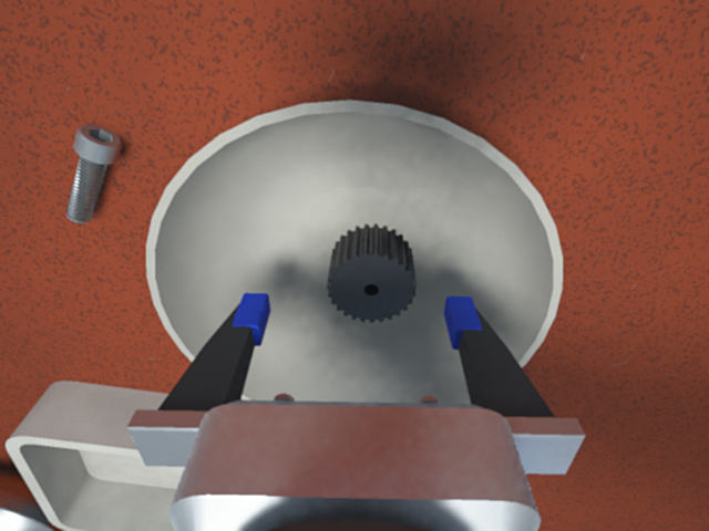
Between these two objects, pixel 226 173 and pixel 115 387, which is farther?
pixel 115 387

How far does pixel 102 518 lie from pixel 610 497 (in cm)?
37.6

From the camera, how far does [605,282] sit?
0.664 ft

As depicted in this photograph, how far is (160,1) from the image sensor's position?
0.143 meters

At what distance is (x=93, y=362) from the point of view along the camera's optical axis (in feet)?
0.831

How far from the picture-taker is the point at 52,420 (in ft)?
0.796

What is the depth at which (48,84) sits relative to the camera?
16.1cm

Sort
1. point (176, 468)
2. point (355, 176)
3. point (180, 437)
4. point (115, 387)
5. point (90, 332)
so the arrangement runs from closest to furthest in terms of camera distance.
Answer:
point (180, 437)
point (355, 176)
point (90, 332)
point (115, 387)
point (176, 468)

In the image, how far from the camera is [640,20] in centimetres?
14.0

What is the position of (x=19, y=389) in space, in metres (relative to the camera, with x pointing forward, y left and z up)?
(0.273, 0.217, -0.081)

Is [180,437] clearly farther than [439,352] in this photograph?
No

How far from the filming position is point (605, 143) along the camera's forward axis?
16.4cm

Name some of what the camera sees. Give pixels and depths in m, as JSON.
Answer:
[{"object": "gear", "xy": [371, 266], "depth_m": 0.170}, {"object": "bowl", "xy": [293, 227], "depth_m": 0.188}, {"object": "bolt", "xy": [91, 168], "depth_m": 0.167}, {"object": "tray", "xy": [92, 476], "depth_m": 0.327}]

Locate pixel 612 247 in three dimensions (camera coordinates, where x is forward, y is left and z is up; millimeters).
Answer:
(191, -117, 8)

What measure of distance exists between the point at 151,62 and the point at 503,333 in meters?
0.174

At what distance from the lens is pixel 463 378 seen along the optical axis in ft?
0.625

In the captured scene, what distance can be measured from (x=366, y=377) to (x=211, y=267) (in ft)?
0.303

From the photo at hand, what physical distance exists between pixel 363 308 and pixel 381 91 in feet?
0.287
